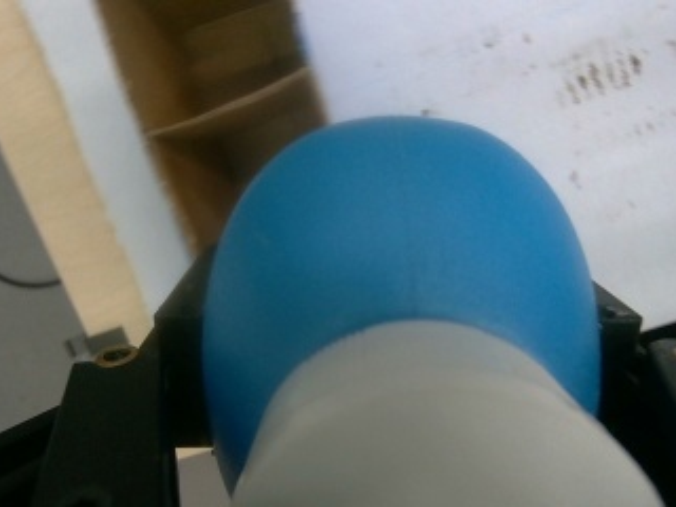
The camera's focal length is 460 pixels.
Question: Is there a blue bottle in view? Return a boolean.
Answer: True

